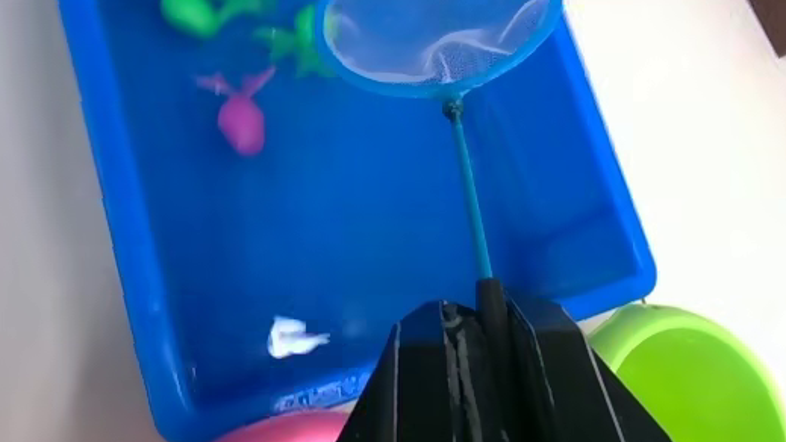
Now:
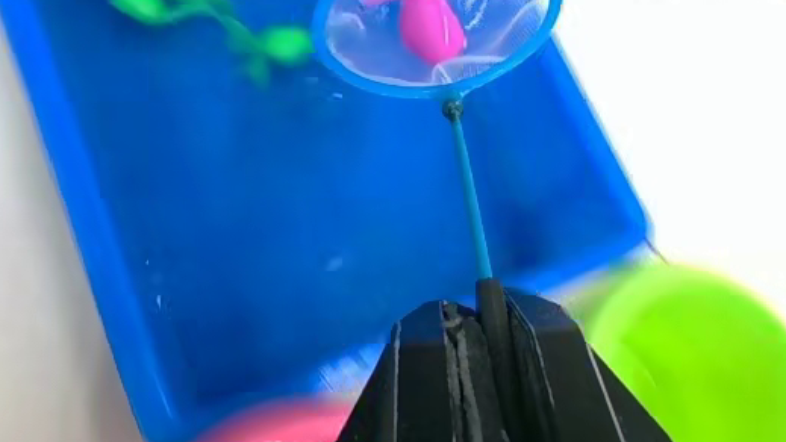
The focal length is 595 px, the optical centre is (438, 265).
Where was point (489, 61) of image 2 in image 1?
moved
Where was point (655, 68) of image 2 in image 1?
[659, 116]
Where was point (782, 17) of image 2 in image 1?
[774, 84]
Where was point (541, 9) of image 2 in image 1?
moved
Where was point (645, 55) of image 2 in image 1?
[652, 101]
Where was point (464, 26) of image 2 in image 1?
moved
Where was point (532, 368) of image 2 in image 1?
on the gripper
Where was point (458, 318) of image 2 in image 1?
on the gripper
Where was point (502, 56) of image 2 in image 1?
moved
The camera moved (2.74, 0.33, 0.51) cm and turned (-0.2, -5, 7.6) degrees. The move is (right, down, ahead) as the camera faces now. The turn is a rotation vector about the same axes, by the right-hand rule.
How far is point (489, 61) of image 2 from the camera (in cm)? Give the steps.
Match in image 1: it moved, so can't triangulate
Depth ≈ 17.0 cm
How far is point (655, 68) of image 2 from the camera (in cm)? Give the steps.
Match in image 1: (659, 116)
Lens distortion: small
Without the rotation = (659, 116) rotated by (0.2, 5, -7.6) degrees = (697, 76)
Shift in x = 697 - 655 = 42 px
Pixels from centre = 697 - 438 = 259 px
Depth = (focal length * move right - pixels from centre * move ahead) / shift = (595 * 2.74 - 259 * 0.51) / 42 = (1630.3 - 132.09) / 42 = 1498.21 / 42 = 35.7 cm
